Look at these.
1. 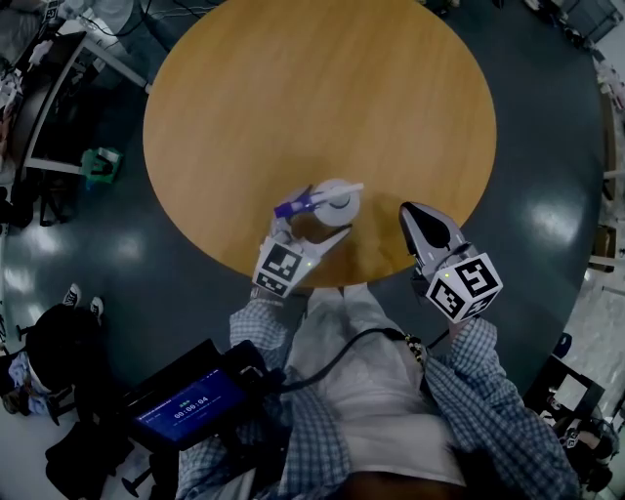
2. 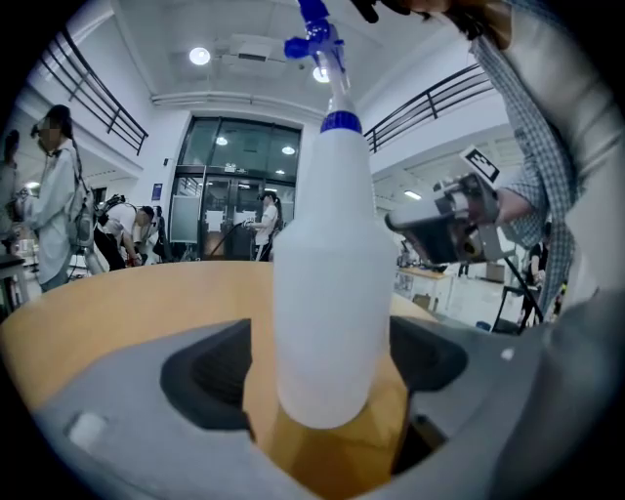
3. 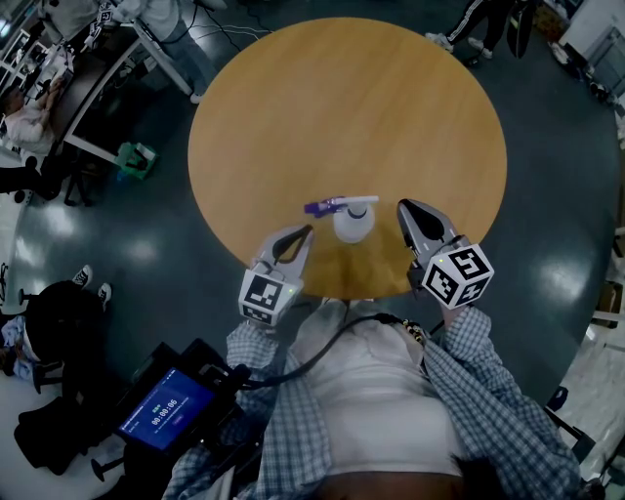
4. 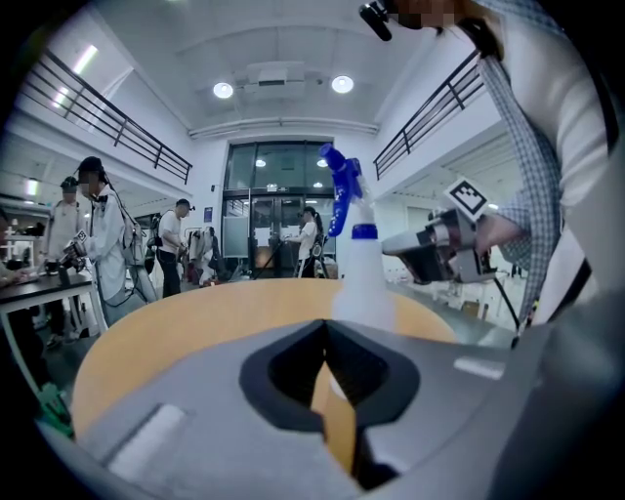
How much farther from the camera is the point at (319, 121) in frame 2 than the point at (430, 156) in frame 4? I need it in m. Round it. 1.5
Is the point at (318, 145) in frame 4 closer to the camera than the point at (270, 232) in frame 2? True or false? False
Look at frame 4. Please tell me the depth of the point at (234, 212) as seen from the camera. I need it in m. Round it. 3.7
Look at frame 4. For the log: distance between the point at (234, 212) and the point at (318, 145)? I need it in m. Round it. 3.0
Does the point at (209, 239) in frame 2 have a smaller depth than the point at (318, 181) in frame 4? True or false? True
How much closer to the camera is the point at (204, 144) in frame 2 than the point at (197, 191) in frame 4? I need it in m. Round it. 0.4
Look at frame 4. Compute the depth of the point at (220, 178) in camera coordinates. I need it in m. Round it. 3.2
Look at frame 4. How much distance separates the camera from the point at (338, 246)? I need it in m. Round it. 3.6
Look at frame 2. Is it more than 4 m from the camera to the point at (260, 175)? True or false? False
